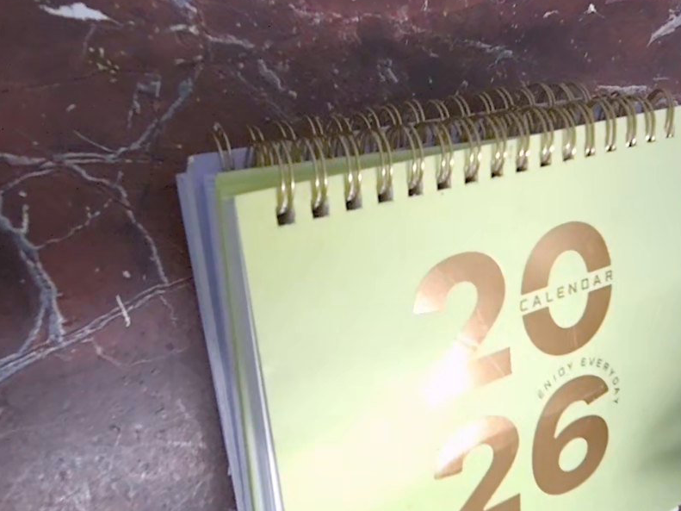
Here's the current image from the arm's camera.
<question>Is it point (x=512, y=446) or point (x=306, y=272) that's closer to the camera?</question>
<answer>point (x=306, y=272)</answer>
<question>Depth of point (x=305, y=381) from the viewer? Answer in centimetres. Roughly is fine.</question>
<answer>13 centimetres</answer>
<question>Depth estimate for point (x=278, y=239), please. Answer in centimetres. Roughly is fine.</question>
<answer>13 centimetres</answer>
